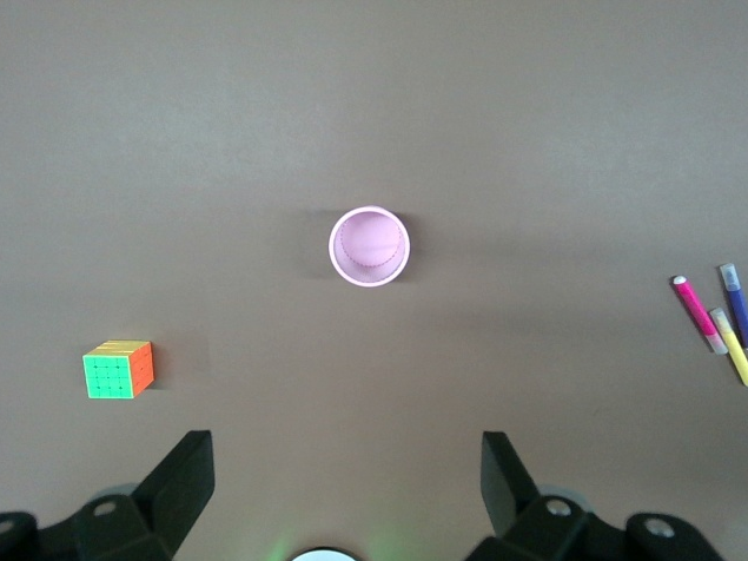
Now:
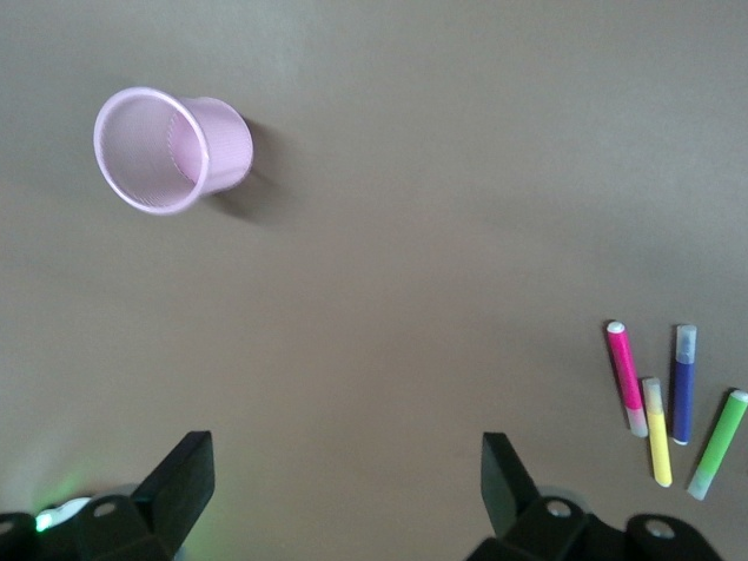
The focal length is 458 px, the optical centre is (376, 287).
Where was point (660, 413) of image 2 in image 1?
[730, 331]
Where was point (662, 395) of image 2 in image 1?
[727, 318]
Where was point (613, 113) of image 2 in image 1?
[634, 145]
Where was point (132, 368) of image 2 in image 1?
[332, 422]
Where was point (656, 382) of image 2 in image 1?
[720, 310]
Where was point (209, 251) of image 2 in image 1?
[382, 312]
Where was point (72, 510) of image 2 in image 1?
out of view
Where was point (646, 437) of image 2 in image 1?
[727, 354]
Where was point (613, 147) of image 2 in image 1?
[640, 165]
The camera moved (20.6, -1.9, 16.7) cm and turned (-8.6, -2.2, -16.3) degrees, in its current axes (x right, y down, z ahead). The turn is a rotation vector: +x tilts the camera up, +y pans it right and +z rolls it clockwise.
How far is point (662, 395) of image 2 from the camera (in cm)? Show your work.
Match in image 1: (727, 318)
Lens distortion: small
Without the rotation = (727, 318) rotated by (8.6, 2.2, 16.3) degrees = (736, 351)
Shift in x = 736 - 662 = 74 px
Pixels from centre = 736 - 376 = 360 px
Depth = (focal length × move right - pixels from centre × move ahead) / shift = (458 × 20.6 - 360 × 16.7) / 74 = (9434.8 - 6012) / 74 = 3422.8 / 74 = 46.3 cm
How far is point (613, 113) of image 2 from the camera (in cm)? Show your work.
Match in image 1: (634, 145)
Lens distortion: small
Without the rotation = (634, 145) rotated by (8.6, 2.2, 16.3) degrees = (713, 151)
Shift in x = 713 - 613 = 100 px
Pixels from centre = 713 - 376 = 337 px
Depth = (focal length × move right - pixels from centre × move ahead) / shift = (458 × 20.6 - 337 × 16.7) / 100 = (9434.8 - 5627.9) / 100 = 3806.9 / 100 = 38.1 cm
